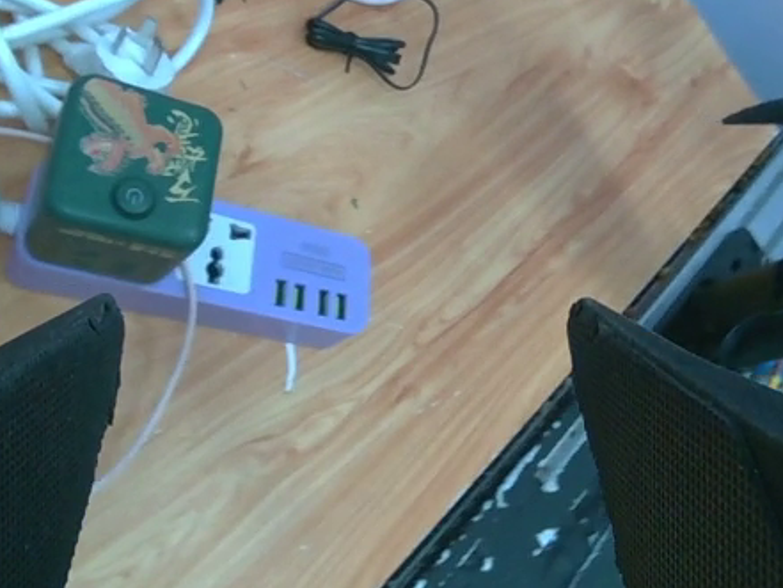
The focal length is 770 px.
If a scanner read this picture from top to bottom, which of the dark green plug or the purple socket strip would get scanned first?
the dark green plug
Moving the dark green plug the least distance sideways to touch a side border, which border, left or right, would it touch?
left
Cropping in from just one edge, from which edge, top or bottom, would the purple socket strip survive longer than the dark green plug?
top
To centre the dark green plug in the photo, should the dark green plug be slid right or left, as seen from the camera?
right
